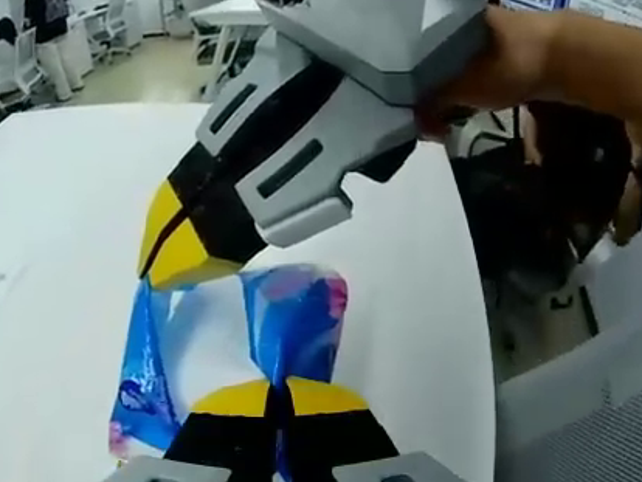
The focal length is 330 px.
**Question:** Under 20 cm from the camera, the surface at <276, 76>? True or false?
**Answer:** true

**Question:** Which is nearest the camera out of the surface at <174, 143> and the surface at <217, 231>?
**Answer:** surface at <217, 231>

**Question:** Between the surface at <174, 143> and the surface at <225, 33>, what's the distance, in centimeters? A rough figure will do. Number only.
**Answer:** 171

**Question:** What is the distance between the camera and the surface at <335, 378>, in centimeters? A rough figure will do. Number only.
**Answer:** 27

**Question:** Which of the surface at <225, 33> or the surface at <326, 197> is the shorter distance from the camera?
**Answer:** surface at <326, 197>

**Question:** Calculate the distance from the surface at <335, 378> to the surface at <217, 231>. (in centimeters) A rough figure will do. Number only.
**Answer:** 21

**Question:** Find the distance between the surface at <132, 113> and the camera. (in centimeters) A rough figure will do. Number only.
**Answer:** 56

